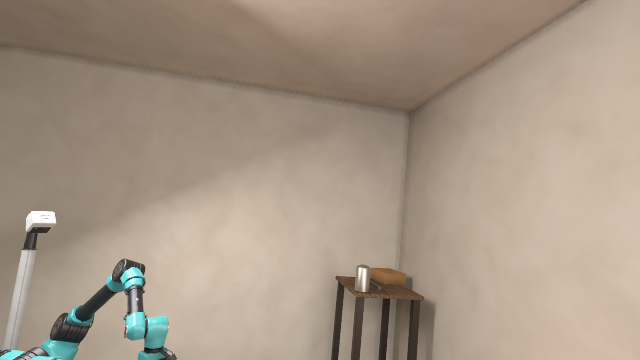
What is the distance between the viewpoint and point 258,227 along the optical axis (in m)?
2.490

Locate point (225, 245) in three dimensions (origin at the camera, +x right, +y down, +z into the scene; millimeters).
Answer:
(-704, 488, 2432)

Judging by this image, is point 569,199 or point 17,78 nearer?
point 569,199

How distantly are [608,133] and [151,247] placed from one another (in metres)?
2.604

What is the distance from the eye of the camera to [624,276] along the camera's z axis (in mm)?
1068

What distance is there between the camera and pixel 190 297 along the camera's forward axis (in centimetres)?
235.4

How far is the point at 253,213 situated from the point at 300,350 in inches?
43.09

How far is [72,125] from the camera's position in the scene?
2306 millimetres

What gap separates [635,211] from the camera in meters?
1.059

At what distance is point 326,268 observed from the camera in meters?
2.563

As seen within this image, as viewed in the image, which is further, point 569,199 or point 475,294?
point 475,294

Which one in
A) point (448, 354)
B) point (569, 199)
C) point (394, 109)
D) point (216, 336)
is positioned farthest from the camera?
point (394, 109)

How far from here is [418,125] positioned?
2632 millimetres

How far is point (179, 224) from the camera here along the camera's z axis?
93.85 inches

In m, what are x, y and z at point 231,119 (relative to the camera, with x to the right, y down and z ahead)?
(-0.684, -0.467, 2.523)

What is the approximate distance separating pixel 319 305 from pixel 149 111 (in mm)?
1942

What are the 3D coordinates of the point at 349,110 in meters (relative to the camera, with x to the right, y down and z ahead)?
(0.245, -0.578, 2.717)

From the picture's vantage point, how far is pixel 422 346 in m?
2.197

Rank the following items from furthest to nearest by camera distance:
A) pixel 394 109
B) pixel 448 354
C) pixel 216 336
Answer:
pixel 394 109 > pixel 216 336 > pixel 448 354

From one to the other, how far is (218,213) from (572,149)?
213.5 centimetres

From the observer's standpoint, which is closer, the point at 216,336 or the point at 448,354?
the point at 448,354

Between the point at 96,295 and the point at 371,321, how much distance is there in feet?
6.202

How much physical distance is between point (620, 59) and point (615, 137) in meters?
0.281
